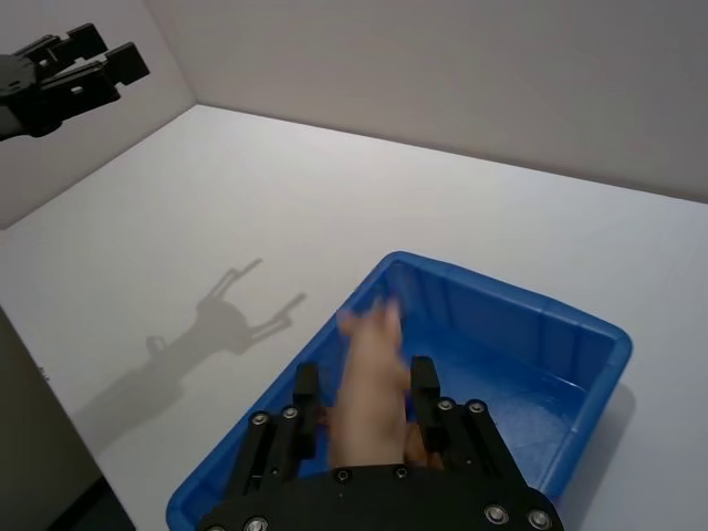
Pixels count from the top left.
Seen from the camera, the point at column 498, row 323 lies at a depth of 0.317 m.
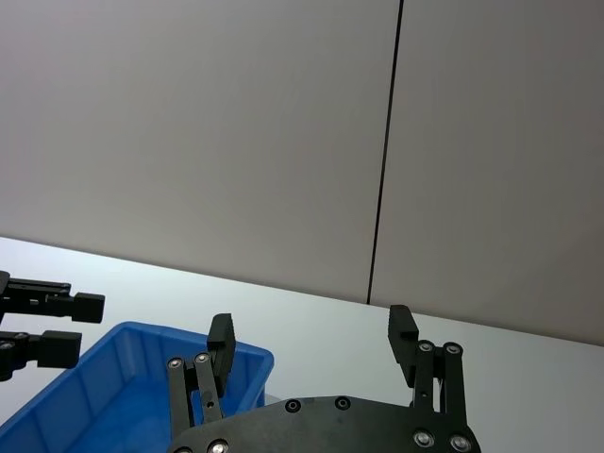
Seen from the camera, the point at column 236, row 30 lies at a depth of 0.482 m.
